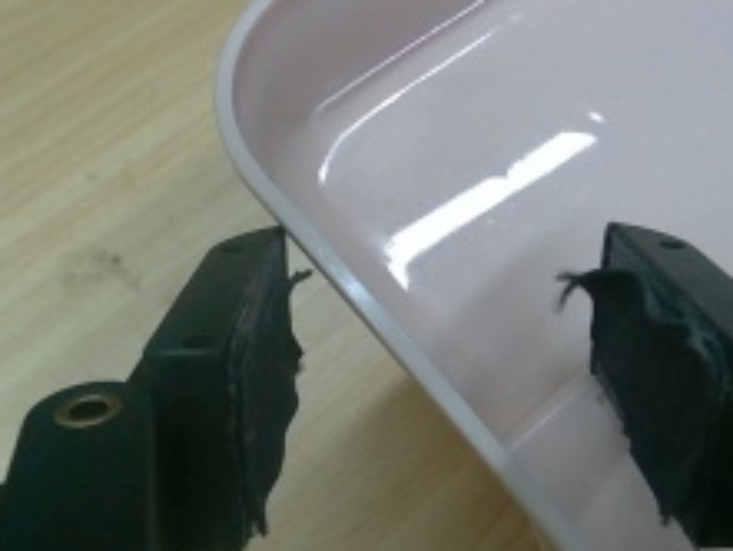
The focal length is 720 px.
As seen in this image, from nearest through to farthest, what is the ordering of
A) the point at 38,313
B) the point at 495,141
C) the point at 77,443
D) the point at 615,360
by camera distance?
the point at 77,443 < the point at 615,360 < the point at 495,141 < the point at 38,313

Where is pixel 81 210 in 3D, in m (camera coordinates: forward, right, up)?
(0.227, -0.088, 0.020)

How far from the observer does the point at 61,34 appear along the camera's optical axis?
25.2 centimetres

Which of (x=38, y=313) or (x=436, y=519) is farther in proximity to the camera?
(x=38, y=313)

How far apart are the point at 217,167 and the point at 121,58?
55 millimetres

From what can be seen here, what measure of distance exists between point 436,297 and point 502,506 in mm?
66

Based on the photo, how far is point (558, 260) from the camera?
175 millimetres

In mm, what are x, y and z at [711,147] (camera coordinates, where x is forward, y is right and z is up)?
(184, 90, 33)

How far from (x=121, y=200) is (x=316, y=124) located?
0.266 ft

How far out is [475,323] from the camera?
0.170m

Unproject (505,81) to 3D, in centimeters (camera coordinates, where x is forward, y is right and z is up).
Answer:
(18.6, 3.6, 5.0)

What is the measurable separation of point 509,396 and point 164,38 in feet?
0.567

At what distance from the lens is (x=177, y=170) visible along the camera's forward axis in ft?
0.763

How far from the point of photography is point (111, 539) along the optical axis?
2.33 inches

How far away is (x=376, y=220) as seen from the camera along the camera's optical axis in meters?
0.176

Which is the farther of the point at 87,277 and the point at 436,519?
the point at 87,277

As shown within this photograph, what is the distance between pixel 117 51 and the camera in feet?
0.817

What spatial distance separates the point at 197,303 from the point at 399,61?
0.377 ft

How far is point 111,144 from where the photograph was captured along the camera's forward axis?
0.773 feet

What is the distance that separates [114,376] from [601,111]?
15.3cm

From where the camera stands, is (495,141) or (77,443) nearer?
(77,443)

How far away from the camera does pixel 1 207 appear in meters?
0.227

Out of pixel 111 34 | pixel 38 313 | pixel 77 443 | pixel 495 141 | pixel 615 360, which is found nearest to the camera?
pixel 77 443
